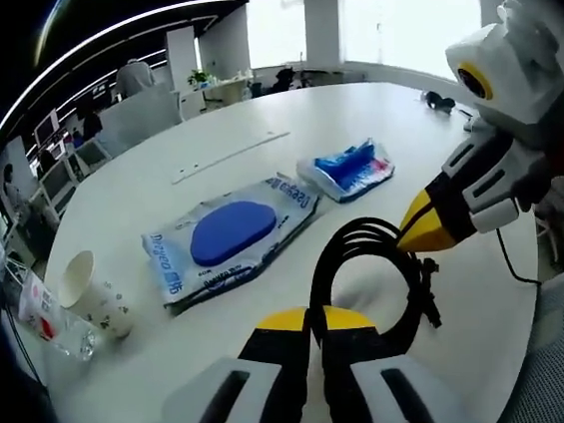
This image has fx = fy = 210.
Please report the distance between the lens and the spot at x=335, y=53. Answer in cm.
Around 214 cm.
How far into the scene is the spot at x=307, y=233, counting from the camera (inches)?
Somewhere near 9 in.
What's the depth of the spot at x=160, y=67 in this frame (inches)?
Roughly 145 in from the viewpoint.
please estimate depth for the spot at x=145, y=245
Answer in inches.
8 in.
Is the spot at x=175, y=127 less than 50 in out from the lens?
yep
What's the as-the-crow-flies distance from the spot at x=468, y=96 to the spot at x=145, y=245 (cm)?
Around 241 cm.
